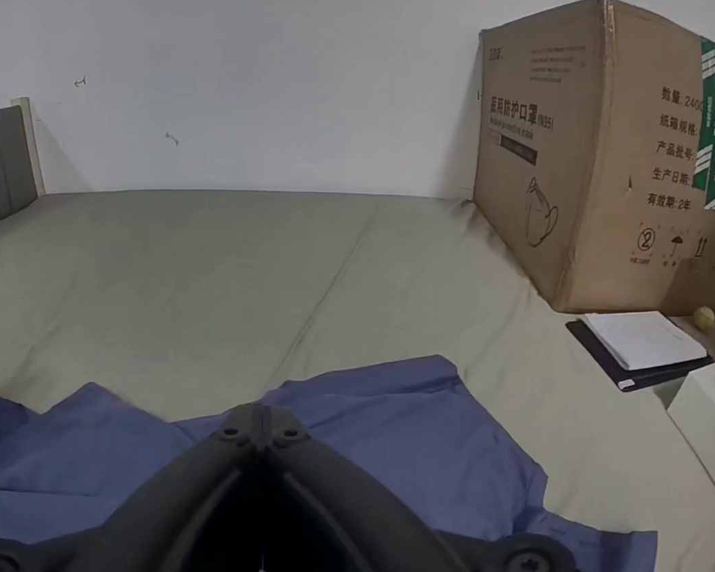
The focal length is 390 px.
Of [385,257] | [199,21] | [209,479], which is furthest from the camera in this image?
[199,21]

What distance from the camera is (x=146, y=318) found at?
0.504 meters

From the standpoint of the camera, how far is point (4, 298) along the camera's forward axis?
48.7 cm

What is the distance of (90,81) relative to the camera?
917 millimetres

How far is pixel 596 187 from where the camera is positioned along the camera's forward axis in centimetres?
52.3

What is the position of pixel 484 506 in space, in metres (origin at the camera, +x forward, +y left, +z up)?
(0.312, -0.125, -0.196)

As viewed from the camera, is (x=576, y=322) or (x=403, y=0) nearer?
(x=576, y=322)

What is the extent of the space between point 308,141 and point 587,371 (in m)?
0.909

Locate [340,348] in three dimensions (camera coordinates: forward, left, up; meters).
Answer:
(0.497, 0.020, -0.080)

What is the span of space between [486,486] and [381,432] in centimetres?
11.9

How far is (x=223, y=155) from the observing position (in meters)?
1.071

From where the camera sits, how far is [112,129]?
3.296 ft

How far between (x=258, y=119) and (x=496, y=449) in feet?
3.322

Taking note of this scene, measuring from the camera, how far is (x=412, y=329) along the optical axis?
21.63 inches

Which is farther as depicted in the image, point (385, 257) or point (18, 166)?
point (18, 166)

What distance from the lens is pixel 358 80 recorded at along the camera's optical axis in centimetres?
98.0

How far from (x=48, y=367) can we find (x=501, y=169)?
994 millimetres

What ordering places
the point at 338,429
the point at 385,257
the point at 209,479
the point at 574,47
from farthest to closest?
the point at 385,257 > the point at 574,47 > the point at 338,429 > the point at 209,479

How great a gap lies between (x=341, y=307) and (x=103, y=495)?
1.333 ft

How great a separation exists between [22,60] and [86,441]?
1410mm

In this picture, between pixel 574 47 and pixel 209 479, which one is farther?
pixel 574 47

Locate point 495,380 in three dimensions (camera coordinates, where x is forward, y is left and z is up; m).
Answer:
(0.467, -0.175, -0.118)

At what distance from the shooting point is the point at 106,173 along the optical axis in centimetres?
107.6
